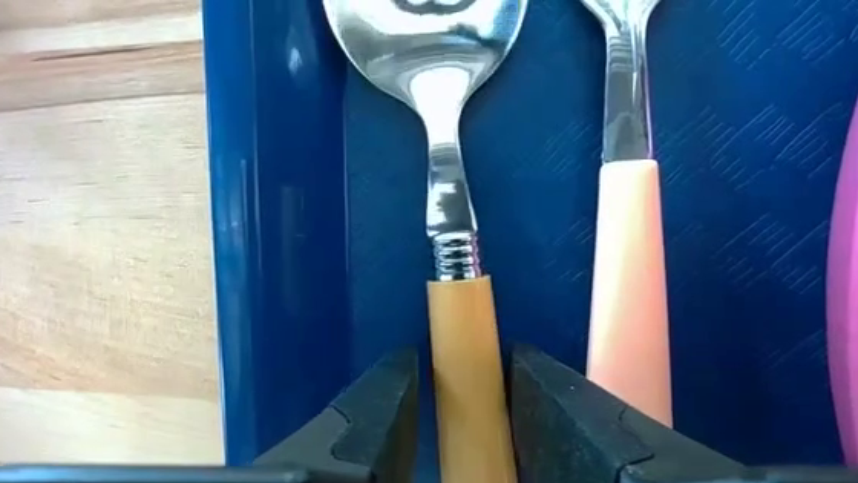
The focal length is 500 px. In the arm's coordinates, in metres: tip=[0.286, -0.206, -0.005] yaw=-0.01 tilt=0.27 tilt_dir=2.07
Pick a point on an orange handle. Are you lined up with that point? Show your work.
Orange handle: at (465, 400)
Where the gripper would land: (469, 367)
Error right in the image ≈ 0.000 m
Error up in the image ≈ -0.002 m
Image right, in the arm's axes = (cos(yaw), sin(yaw)) = (cos(-0.01), sin(-0.01)) = (1.000, -0.010)
Image up, in the arm's axes = (-sin(yaw), cos(yaw)) = (0.010, 1.000)
Move = error right × image right + error up × image up = 0.000 × (1.000, -0.010) + (-0.002) × (0.010, 1.000) = (0.000, -0.002) m
New position = tip + move = (0.286, -0.206) + (0.000, -0.002) = (0.286, -0.208) m
Distance to move = √(0.000² + (-0.002)²) = 0.002 m
Lined up (within 0.02 m)? 0.002 < 0.02, so yes
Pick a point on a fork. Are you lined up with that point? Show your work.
Fork: at (627, 230)
Where the gripper would land: (469, 367)
Error right in the image ≈ 0.031 m
Error up in the image ≈ 0.029 m
Image right, in the arm's axes = (cos(yaw), sin(yaw)) = (cos(-0.01), sin(-0.01)) = (1.000, -0.010)
Image up, in the arm's axes = (-sin(yaw), cos(yaw)) = (0.010, 1.000)
Move = error right × image right + error up × image up = 0.031 × (1.000, -0.010) + 0.029 × (0.010, 1.000) = (0.031, 0.029) m
New position = tip + move = (0.286, -0.206) + (0.031, 0.029) = (0.317, -0.177) m
Distance to move = √(0.031² + 0.029²) = 0.042 m
Lined up (within 0.02 m)? 0.042 ≥ 0.02, so no
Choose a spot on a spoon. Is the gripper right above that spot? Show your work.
Spoon: at (443, 183)
Where the gripper would land: (469, 367)
Error right in the image ≈ -0.004 m
Error up in the image ≈ 0.039 m
Image right, in the arm's axes = (cos(yaw), sin(yaw)) = (cos(-0.01), sin(-0.01)) = (1.000, -0.010)
Image up, in the arm's axes = (-sin(yaw), cos(yaw)) = (0.010, 1.000)
Move = error right × image right + error up × image up = -0.004 × (1.000, -0.010) + 0.039 × (0.010, 1.000) = (-0.004, 0.039) m
New position = tip + move = (0.286, -0.206) + (-0.004, 0.039) = (0.282, -0.167) m
Distance to move = √((-0.004)² + 0.039²) = 0.039 m
Lined up (within 0.02 m)? 0.039 ≥ 0.02, so no
